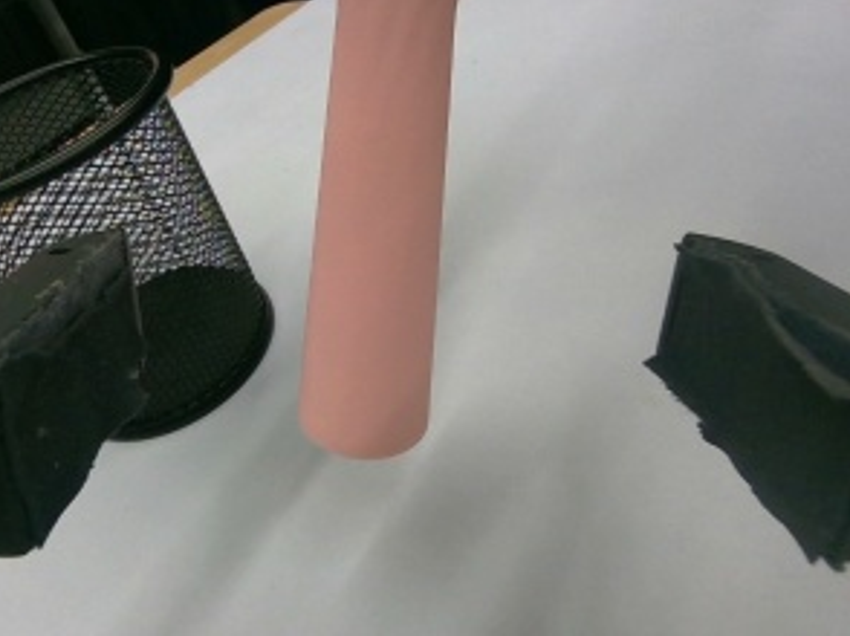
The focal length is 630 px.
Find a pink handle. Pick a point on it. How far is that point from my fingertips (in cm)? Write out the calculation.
Where the fingertips would meet: pixel (411, 300), depth: about 11.2 cm
Pink handle: pixel (371, 325), depth: about 12.2 cm
Forward = object depth - fingertip depth = 12.2 - 11.2 = 1.0 cm
Right of the fingertips: about -0.7 cm
Down from the fingertips: about 0.5 cm
Total distance = sqrt(forward^2 + right^2 + down^2) = sqrt(1.0^2 + (-0.7)^2 + 0.5^2) = 1.3 cm
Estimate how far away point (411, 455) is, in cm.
18.0
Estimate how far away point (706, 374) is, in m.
0.09
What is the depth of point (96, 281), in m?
0.09
